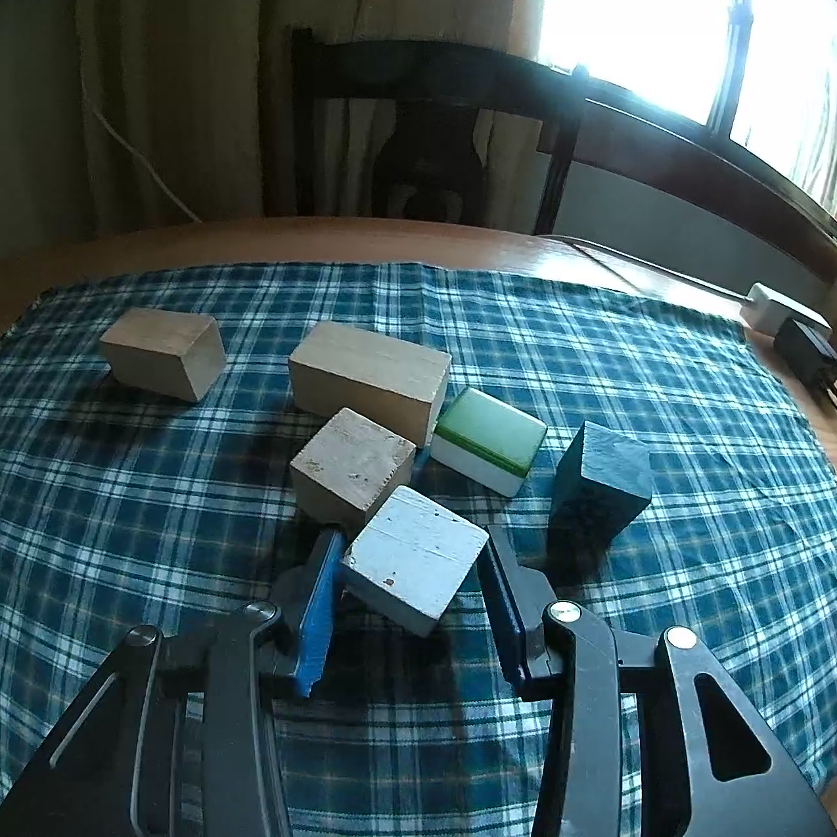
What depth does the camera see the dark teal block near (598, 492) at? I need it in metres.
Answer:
Its depth is about 0.129 m.
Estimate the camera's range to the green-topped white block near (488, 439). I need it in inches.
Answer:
Depth: 5.8 in.
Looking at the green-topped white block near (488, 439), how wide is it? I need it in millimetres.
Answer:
About 38 mm across.
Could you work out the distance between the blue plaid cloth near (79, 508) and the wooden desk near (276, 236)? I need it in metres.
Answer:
My estimate is 0.259 m.
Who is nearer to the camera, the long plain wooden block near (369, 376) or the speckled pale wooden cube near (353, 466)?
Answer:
That would be the speckled pale wooden cube.
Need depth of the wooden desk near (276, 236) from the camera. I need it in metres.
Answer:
0.296 m, roughly.
